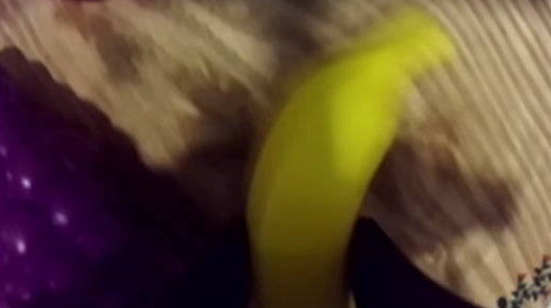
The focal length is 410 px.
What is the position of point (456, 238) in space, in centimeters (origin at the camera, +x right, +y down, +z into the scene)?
(6.7, 3.2, 13.9)

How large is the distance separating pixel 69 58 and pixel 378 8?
0.337 ft

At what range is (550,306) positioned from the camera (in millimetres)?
156

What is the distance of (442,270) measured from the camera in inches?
5.63

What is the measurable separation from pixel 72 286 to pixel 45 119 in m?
0.049

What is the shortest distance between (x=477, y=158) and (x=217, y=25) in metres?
0.099

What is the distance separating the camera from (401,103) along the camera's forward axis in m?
0.128

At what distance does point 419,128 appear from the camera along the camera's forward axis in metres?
0.130

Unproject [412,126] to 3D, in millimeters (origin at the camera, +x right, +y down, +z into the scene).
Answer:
(45, -9, 130)

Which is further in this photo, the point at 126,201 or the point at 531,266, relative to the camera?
the point at 531,266

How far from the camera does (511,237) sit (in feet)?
0.449

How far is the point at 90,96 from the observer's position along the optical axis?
0.127 m

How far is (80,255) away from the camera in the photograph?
3.74 inches

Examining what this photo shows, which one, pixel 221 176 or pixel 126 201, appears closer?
pixel 126 201

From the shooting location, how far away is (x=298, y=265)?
104 millimetres

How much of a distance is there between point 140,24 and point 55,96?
0.131ft

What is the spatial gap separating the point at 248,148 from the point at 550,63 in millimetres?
111

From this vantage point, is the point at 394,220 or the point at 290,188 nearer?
the point at 290,188

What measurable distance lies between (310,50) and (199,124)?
1.66 inches

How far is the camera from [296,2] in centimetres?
12.0

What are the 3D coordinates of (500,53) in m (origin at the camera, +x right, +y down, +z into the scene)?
(0.076, -0.035, 0.121)
